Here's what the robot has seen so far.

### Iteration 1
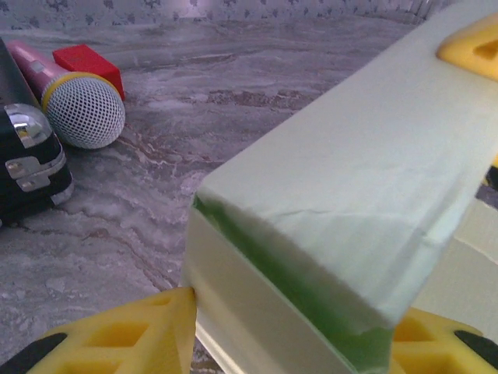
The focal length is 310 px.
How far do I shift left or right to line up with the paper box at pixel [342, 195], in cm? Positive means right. 1.6
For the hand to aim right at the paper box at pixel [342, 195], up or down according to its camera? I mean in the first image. up

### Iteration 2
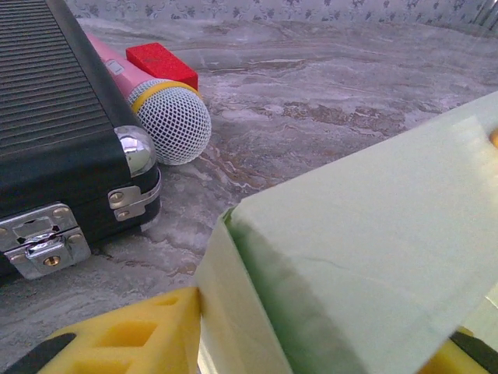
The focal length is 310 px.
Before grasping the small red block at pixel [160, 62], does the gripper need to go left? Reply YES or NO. YES
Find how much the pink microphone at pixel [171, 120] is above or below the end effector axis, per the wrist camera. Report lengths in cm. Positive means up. 3.2
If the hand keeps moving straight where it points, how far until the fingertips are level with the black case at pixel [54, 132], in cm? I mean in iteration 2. 4.7
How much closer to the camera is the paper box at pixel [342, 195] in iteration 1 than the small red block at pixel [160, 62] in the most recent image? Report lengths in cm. 17.6
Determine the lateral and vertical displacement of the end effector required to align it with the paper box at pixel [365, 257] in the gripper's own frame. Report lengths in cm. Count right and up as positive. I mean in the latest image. (2.3, 3.1)
